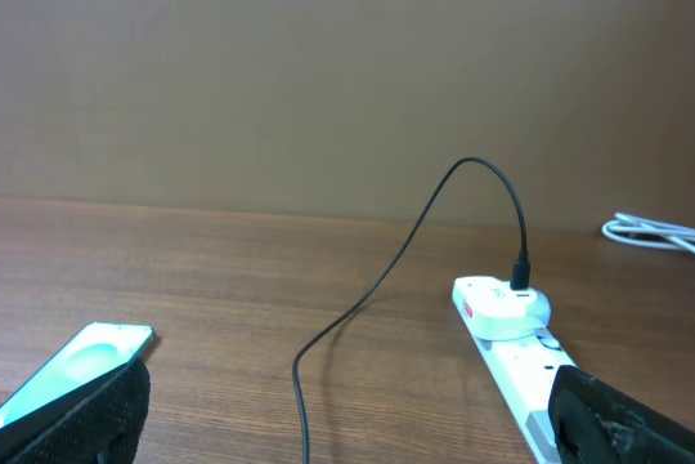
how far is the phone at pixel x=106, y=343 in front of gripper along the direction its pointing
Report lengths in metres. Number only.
0.217
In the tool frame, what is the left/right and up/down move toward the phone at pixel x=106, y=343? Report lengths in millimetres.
left: 216, down: 170
